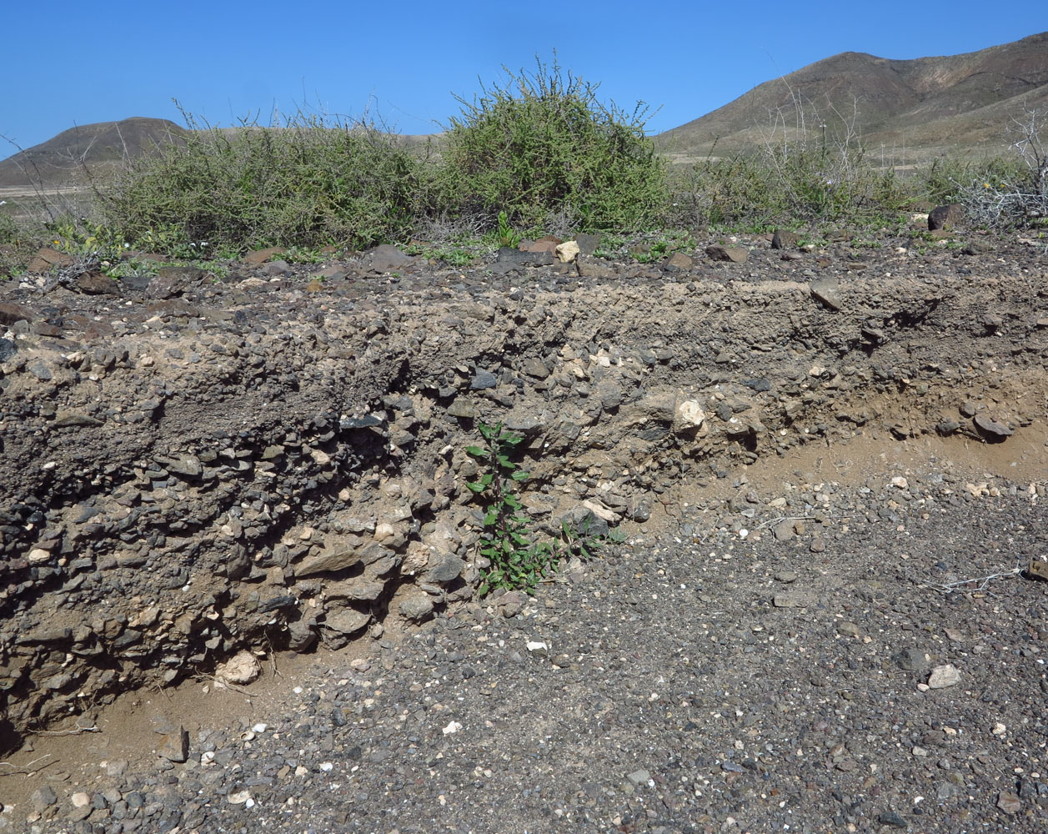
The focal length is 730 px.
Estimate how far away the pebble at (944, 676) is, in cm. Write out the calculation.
Endpoints: (927, 679), (961, 678)
True span ≈ 13.7 cm
Span in pixels = √((961 − 927)² + (679 − 678)²) = 34 px
Distance from the camera = focal length × true span ÷ span in pixels = 730 × 13.7 ÷ 34 = 294.1 cm
